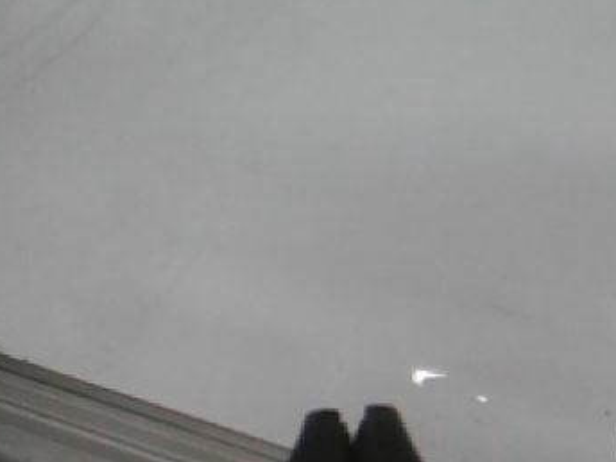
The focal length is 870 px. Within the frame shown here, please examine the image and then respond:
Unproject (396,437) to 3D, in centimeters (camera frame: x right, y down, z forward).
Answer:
(1.0, 2.4, 10.2)

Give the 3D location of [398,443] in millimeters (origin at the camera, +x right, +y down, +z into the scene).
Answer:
(10, 24, 101)

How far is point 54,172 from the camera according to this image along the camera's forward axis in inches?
7.17

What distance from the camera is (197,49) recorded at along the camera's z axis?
0.18 metres

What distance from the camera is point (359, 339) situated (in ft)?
0.53

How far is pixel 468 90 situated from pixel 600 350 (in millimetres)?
53

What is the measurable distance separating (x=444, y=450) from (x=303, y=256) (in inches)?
1.73

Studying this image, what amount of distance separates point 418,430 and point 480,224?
0.04 meters

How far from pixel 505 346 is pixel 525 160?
0.112 feet

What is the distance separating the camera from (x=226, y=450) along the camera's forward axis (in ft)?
0.52

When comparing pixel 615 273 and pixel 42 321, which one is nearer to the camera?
pixel 615 273

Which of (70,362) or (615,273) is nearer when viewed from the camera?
(615,273)

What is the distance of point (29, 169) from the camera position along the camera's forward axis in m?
0.18

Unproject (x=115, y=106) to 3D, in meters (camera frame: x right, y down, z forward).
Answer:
(-0.039, -0.025, 0.180)

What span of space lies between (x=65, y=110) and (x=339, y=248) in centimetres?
6.5

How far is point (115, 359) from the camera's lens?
6.80 inches

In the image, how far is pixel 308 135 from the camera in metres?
0.17

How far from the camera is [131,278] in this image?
6.89 inches

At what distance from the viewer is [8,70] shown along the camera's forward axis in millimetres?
188
